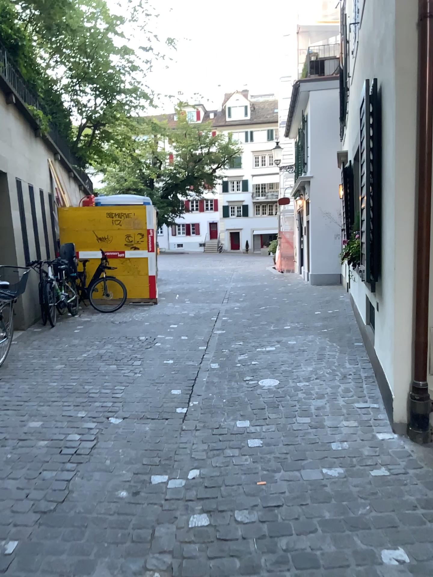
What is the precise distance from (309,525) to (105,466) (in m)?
1.23

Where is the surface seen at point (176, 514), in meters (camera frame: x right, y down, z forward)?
(-0.19, 1.11, 2.29)

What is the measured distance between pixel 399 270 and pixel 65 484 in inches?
88.3

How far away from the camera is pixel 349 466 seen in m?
2.64

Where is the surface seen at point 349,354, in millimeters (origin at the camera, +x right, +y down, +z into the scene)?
(1392, 745, 4992)

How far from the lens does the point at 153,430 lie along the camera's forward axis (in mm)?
3328

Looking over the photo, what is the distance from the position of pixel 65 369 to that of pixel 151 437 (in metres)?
1.98

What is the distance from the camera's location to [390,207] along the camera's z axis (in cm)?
296

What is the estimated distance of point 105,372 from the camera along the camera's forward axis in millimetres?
4805

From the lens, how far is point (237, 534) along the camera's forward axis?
2104 mm

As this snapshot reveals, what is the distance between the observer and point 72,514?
2.29 meters

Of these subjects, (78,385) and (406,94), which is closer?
(406,94)

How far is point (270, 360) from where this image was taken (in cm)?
500

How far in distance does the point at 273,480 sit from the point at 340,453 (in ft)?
1.62

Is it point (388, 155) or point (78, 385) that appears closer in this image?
point (388, 155)

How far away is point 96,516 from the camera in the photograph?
2.28 metres

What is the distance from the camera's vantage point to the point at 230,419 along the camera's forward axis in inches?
137

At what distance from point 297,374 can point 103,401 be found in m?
1.76

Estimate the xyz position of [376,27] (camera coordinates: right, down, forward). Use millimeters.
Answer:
(1215, -1925, 3625)

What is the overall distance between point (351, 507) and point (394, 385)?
0.98 m
